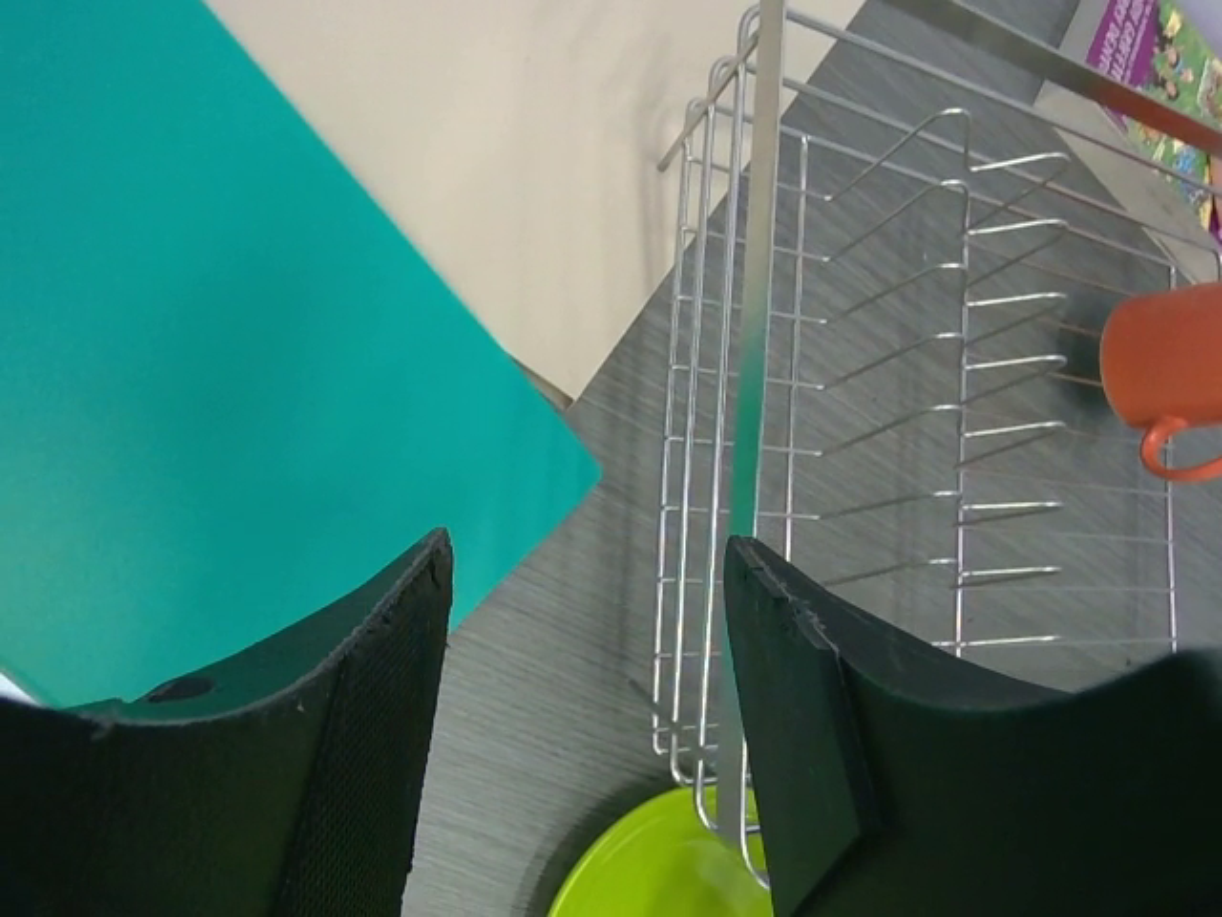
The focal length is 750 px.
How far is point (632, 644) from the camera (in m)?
0.337
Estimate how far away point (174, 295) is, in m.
0.265
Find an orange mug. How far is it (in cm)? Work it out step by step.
Position in the image: (1159, 348)
Opposite edges: (1160, 293), (1160, 476)
Size in pixels = 476 - 293 = 183 px
Actual size ≈ 10.5 cm
Depth = focal length · actual size / size in pixels = 750 · 10.5 / 183 = 43.0 cm
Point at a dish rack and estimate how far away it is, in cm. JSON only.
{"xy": [888, 291], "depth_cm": 39.8}
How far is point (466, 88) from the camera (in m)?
0.316
